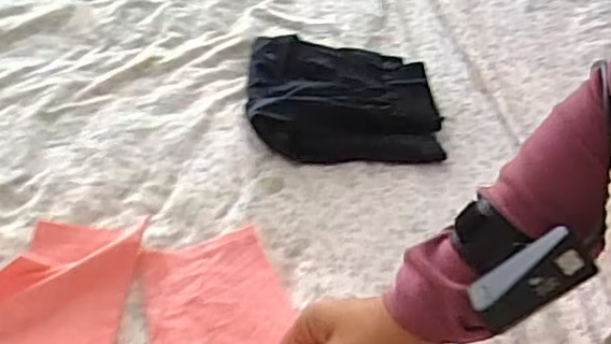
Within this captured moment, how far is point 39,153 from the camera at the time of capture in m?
0.706

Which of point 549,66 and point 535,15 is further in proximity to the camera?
point 535,15

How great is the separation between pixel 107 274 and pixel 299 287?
0.175 m

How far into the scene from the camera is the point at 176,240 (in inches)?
25.24

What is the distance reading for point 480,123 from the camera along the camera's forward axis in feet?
2.714

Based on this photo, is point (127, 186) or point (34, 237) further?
point (127, 186)

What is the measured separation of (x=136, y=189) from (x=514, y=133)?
45.8 cm

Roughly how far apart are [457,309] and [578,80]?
0.526 meters

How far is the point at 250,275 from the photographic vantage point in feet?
1.971

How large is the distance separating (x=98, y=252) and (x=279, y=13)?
0.561 meters

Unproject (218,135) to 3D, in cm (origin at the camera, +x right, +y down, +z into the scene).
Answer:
(-10.1, -4.2, 76.0)

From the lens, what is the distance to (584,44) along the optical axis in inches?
34.09

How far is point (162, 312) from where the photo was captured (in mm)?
561

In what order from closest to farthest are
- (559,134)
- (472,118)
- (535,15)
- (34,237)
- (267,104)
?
(559,134), (34,237), (267,104), (472,118), (535,15)

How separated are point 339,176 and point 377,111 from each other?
4.48 inches

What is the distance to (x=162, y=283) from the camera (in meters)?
0.591

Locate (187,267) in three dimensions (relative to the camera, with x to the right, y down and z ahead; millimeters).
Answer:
(-110, 89, 606)

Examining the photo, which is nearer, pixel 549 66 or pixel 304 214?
pixel 304 214

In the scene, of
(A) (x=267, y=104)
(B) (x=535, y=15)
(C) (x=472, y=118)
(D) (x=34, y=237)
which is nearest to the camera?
(D) (x=34, y=237)

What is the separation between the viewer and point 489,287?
0.374 metres

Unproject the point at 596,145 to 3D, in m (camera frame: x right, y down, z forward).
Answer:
(0.173, -0.016, 0.386)

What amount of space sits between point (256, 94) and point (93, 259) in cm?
31.5

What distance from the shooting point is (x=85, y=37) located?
35.98 inches
